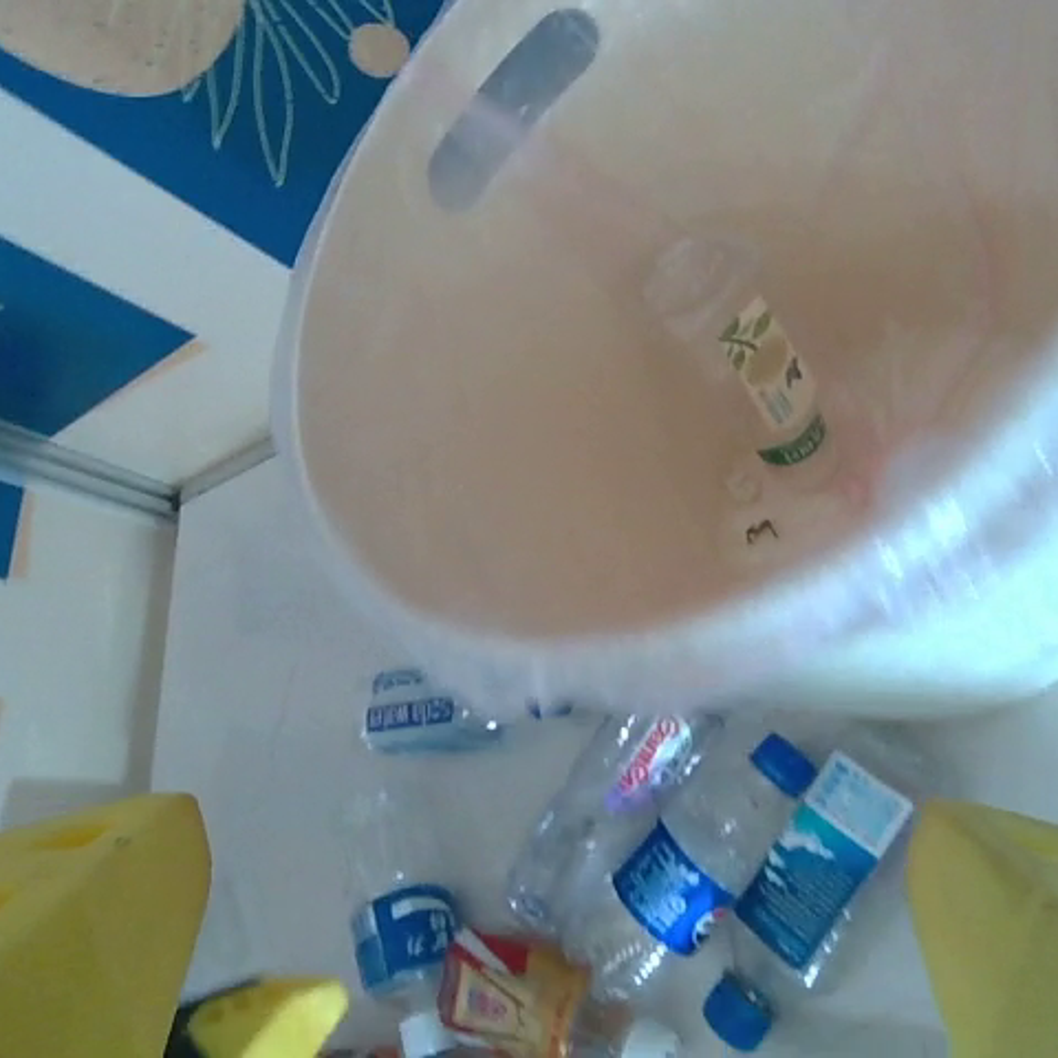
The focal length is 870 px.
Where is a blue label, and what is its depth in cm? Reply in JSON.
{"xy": [675, 902], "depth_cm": 41.7}
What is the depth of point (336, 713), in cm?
68.0
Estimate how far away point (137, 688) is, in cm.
89.8
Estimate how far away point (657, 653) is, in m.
0.186
